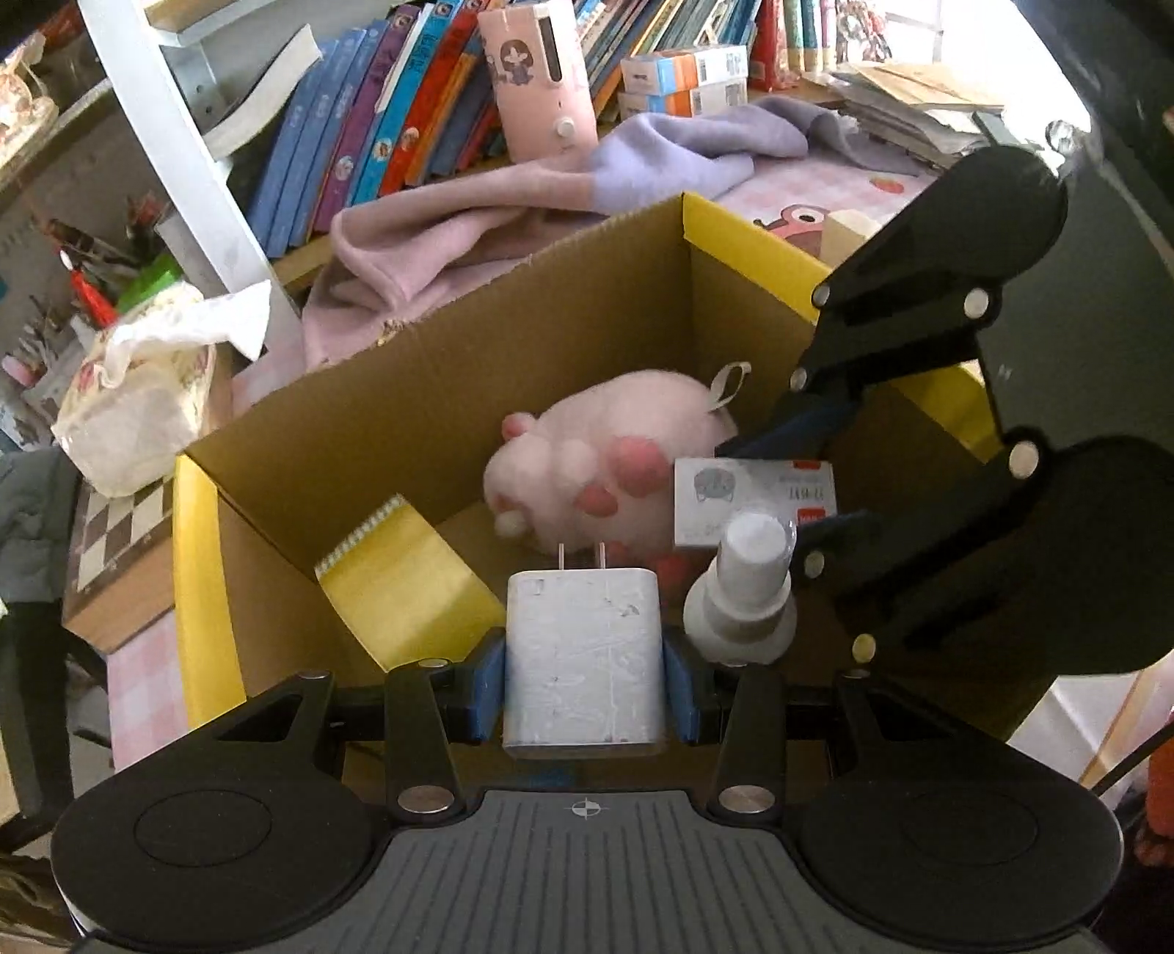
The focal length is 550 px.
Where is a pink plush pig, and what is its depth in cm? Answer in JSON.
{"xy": [585, 475], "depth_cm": 19.4}
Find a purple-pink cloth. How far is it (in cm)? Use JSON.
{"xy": [413, 249], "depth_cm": 33.8}
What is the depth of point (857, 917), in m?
0.038
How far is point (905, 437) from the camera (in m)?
0.161
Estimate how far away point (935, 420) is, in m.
0.144
